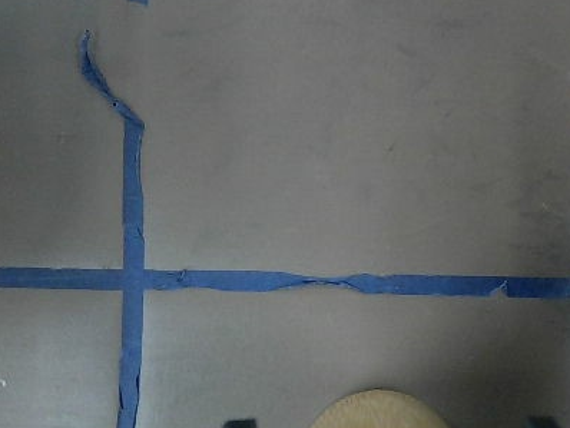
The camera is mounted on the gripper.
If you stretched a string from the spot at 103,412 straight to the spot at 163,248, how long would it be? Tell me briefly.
About 3.3 inches apart.
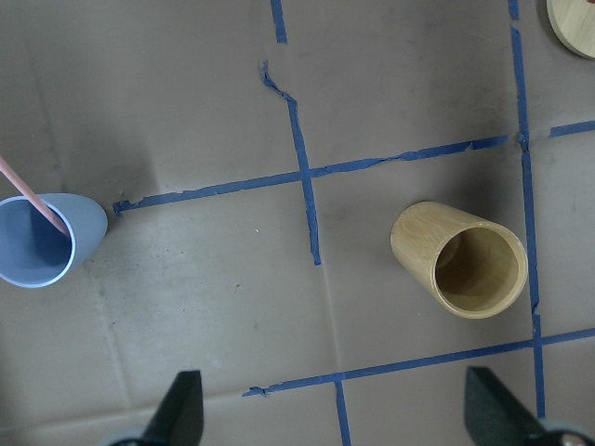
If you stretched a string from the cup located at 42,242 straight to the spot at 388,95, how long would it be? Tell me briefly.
About 14.8 inches apart.
